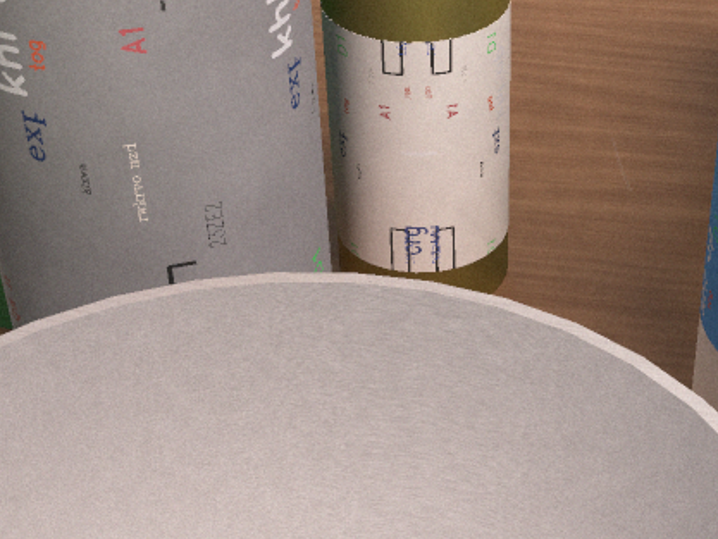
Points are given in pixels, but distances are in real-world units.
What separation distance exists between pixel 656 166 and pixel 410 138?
0.398 ft

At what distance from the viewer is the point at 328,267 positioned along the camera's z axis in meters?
0.38

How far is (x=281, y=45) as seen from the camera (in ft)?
1.07

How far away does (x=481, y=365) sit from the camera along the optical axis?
0.975 feet

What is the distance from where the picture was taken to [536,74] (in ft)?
1.80

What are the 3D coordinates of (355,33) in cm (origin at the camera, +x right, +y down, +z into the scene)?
(-0.1, -5.8, 39.6)

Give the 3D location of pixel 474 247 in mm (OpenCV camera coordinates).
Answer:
(31, -6, 432)

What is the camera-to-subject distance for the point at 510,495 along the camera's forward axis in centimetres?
31.1

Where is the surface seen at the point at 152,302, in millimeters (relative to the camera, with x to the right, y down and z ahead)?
(-38, 6, 295)

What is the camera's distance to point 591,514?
299 mm

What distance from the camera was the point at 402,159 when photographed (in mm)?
412

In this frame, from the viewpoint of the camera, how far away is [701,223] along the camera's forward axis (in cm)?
47.1

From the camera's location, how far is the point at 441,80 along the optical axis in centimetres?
39.8
